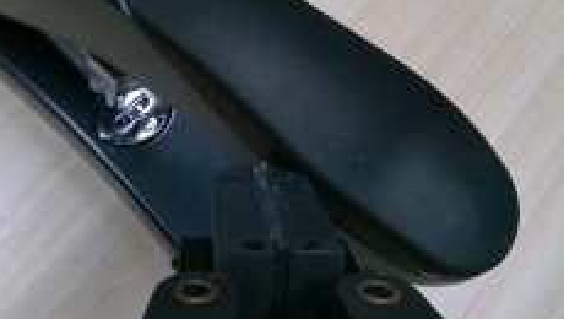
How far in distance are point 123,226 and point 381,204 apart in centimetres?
10.6

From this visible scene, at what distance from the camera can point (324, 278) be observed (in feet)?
0.27

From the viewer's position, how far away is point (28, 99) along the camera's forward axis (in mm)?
177

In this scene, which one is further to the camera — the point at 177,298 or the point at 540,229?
the point at 540,229

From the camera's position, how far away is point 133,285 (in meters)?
0.17

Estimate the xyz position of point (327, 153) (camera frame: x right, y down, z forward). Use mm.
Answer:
(8, -1, 104)

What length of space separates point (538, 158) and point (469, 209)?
150 mm

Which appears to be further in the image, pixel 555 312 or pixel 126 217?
pixel 555 312

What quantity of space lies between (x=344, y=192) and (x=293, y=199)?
0.036ft

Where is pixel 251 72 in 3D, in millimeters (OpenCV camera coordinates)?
(-6, -17, 105)

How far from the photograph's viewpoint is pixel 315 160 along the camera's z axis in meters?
0.10

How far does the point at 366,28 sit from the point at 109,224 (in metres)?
0.14

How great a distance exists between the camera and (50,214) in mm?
173

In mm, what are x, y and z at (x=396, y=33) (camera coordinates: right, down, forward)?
(48, -54, 244)

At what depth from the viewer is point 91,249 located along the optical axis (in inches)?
6.80

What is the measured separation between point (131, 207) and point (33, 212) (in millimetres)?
35

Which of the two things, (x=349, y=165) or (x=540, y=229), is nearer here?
(x=349, y=165)

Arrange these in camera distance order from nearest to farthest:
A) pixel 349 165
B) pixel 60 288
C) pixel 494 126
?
pixel 349 165
pixel 60 288
pixel 494 126

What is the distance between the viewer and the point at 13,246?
0.545ft

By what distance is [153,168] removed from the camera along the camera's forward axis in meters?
0.17

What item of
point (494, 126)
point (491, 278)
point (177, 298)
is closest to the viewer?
point (177, 298)

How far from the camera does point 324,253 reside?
0.271 feet
